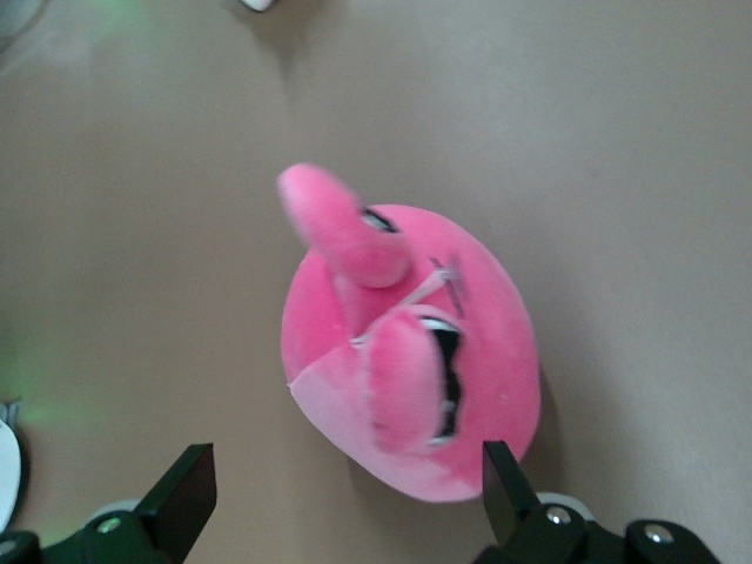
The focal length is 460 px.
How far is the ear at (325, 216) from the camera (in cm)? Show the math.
True size ≈ 6.8 cm
Edges: (279, 179), (402, 277)
Size in pixels = √((402 − 279)² + (277 − 179)²) = 157 px
Depth = focal length × true size ÷ size in pixels = 460 × 6.8 ÷ 157 = 19.9 cm
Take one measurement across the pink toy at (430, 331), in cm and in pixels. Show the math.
True size ≈ 14.3 cm
Edges: (282, 334), (531, 329)
Size in pixels = √((531 − 282)² + (334 − 329)²) = 249 px
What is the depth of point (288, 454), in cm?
37.7
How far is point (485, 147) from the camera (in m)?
0.38
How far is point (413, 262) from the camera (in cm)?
20.6
